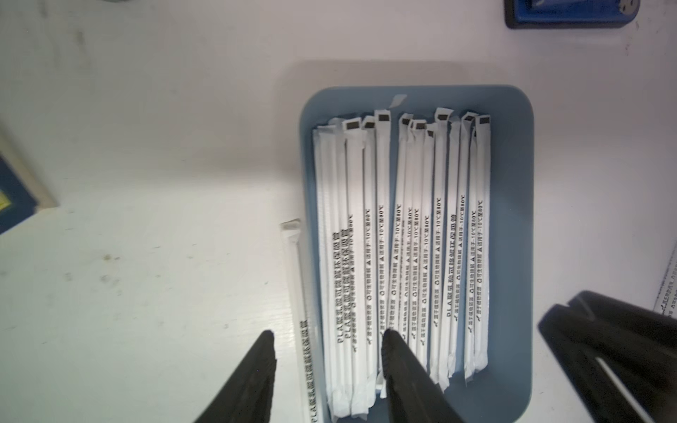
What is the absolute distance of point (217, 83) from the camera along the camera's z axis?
0.586 ft

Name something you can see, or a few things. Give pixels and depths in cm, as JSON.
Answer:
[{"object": "grey-blue storage box", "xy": [513, 219], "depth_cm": 22.1}]

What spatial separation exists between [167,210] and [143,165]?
0.114 ft

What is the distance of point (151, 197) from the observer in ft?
0.578

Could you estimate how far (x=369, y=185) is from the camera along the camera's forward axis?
20.1 centimetres

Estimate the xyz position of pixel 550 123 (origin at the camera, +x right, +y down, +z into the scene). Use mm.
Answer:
(217, -80, 238)

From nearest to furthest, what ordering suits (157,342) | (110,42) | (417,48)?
(110,42) → (157,342) → (417,48)

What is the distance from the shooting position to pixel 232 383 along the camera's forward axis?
66mm

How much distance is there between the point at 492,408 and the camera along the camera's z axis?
0.696 feet

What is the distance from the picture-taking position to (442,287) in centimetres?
22.4

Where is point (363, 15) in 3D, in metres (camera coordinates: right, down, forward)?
(0.024, -0.149, 0.195)

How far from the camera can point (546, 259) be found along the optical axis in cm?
25.1

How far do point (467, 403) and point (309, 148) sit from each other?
10.22 inches

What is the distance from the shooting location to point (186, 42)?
0.173 meters

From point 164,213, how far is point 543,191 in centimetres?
34.9

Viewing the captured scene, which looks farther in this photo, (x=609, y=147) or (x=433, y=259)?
(x=609, y=147)

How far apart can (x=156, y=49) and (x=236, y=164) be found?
9.2 cm

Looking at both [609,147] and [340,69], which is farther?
[609,147]
